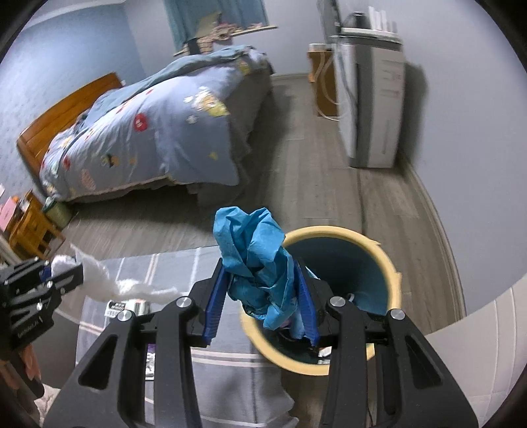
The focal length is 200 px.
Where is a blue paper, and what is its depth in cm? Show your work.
Pixel: (249, 239)
Edge pixels: (231, 273), (292, 258)
Apparent size = sqrt((292 - 231)**2 + (273 - 258)**2) = 63 px
Actual size ~ 3.3 cm
Depth = focal length * actual size / apparent size = 200 * 3.3 / 63 = 10.5 cm
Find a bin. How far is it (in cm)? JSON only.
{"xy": [341, 256], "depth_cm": 37.5}
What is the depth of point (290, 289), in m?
0.099
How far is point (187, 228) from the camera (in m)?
0.815
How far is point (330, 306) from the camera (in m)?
0.073
